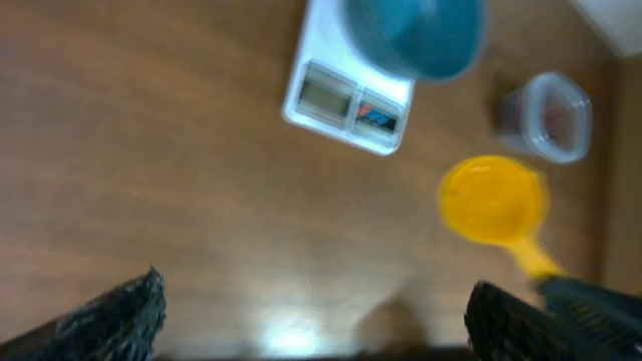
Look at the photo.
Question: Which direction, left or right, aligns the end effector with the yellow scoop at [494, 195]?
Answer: right

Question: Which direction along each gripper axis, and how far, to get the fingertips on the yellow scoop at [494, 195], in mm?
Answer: right 127, down 42, forward 139

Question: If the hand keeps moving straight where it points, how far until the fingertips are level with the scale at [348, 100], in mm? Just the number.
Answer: 298

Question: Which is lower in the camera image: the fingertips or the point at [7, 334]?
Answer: the point at [7, 334]

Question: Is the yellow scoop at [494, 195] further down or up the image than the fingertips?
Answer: up

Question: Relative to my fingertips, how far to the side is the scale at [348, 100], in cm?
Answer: right 3.0

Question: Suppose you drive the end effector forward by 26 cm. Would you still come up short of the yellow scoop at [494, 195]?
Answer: no

